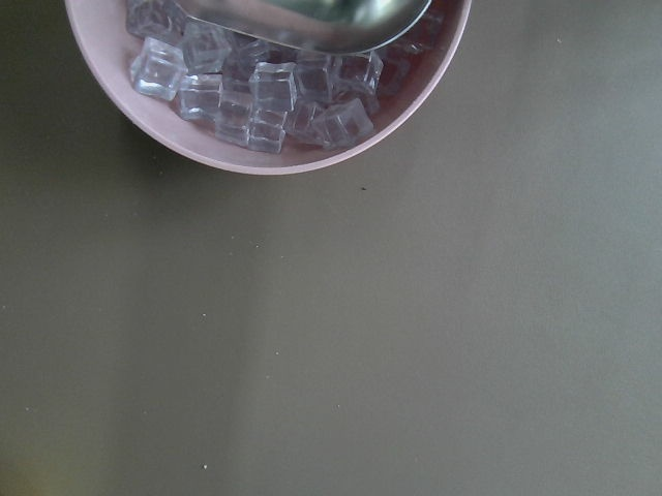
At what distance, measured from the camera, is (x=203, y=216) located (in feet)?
1.11

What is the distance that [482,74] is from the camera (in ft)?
1.07

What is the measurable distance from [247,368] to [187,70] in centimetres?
20.6

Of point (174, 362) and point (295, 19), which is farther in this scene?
point (174, 362)

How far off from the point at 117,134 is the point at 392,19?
0.21 metres

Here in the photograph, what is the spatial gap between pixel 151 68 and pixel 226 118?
48 mm

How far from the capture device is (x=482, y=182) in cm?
33.5

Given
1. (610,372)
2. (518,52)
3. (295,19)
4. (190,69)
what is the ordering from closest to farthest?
(295,19) → (190,69) → (518,52) → (610,372)

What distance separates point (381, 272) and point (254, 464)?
0.568ft

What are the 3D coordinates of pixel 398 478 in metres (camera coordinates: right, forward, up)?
(0.050, 0.358, -0.175)

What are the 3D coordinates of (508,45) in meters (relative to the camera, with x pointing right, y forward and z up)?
(0.120, 0.325, 0.136)

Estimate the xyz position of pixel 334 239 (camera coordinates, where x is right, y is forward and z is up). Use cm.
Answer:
(0.2, 34.0, 0.5)

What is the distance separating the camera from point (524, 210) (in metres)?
0.34

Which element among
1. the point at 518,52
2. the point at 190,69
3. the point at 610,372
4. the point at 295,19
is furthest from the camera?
the point at 610,372

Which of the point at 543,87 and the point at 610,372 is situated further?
the point at 610,372

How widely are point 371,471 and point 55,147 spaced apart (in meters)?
0.33

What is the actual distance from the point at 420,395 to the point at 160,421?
19.3 cm

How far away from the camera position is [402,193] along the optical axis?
1.102 ft

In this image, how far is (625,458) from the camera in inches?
13.99

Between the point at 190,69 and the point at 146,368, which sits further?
the point at 146,368

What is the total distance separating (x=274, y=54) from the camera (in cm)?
27.3

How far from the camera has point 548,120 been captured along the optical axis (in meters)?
0.33

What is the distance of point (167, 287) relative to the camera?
0.34 meters
